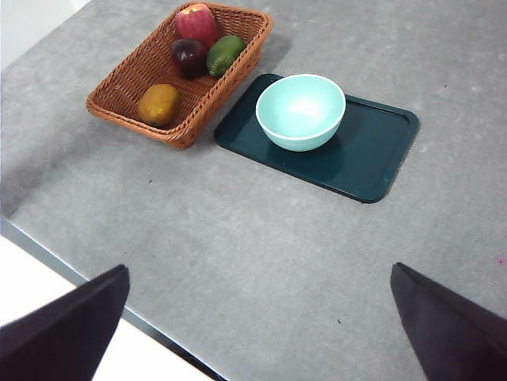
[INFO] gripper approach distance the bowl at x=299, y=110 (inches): 16.7
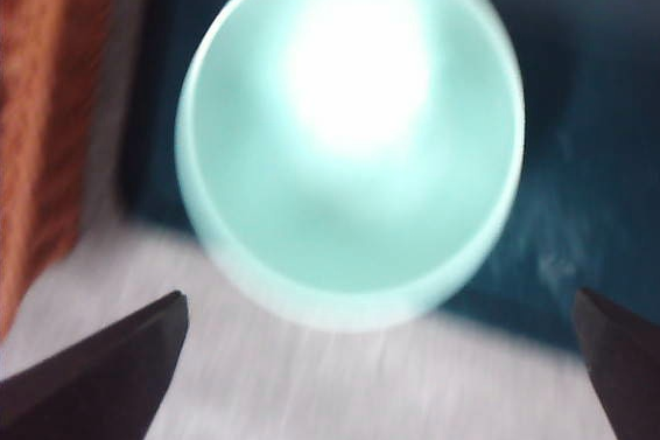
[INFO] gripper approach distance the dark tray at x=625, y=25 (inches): 4.1
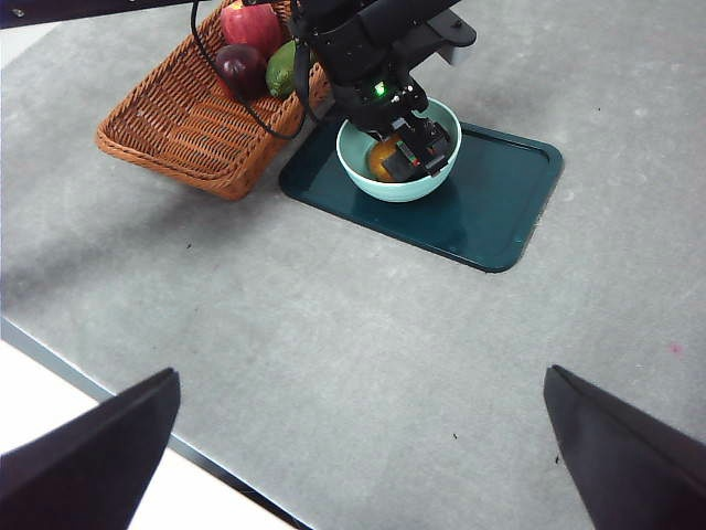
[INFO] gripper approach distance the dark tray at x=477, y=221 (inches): 14.0
